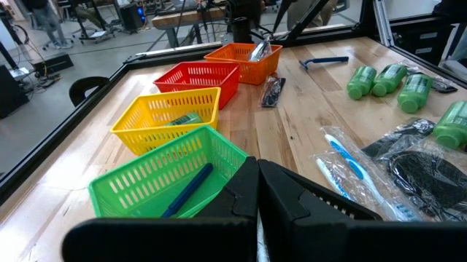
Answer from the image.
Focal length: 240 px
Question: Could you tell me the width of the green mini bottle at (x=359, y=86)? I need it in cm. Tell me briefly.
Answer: About 3.9 cm, judging by the image.

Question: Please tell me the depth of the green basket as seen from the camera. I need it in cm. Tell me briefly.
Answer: Close to 31.3 cm.

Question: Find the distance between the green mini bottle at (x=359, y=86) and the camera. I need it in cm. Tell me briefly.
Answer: About 44.8 cm.

